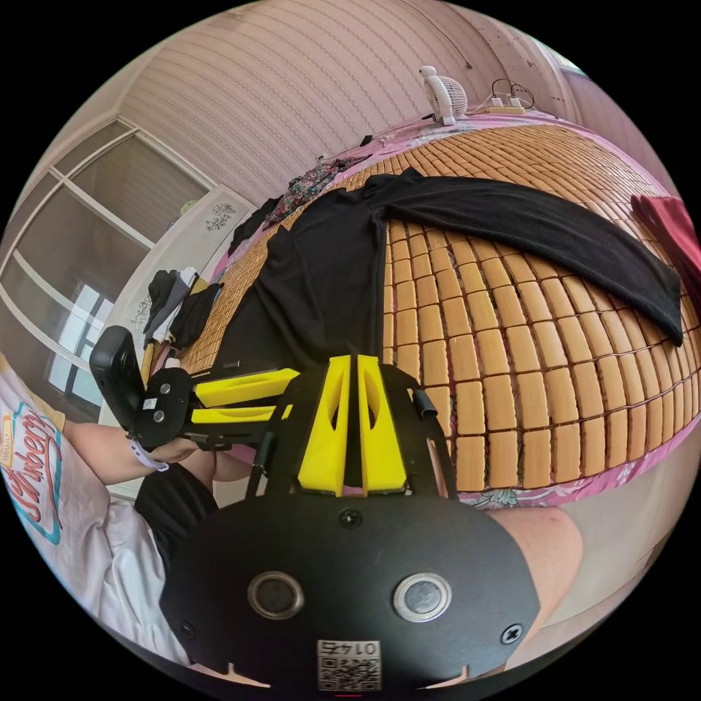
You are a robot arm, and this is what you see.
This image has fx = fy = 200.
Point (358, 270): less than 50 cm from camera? yes
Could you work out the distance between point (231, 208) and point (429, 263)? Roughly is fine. 203 cm
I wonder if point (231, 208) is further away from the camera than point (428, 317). yes
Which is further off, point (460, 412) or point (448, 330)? point (448, 330)
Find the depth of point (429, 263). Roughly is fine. 20 cm
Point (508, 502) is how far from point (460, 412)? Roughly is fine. 9 cm
